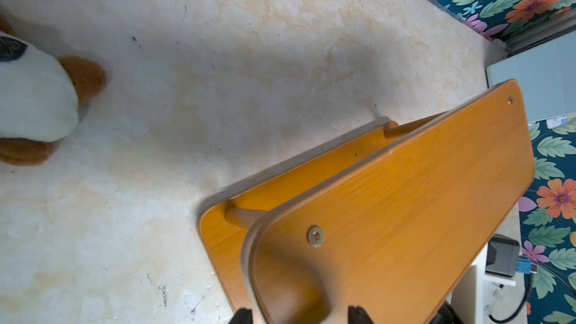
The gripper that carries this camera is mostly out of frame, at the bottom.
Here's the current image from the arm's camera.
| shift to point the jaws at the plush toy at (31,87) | left: 0.160 m, then up: 0.074 m |
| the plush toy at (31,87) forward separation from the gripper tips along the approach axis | 0.086 m |
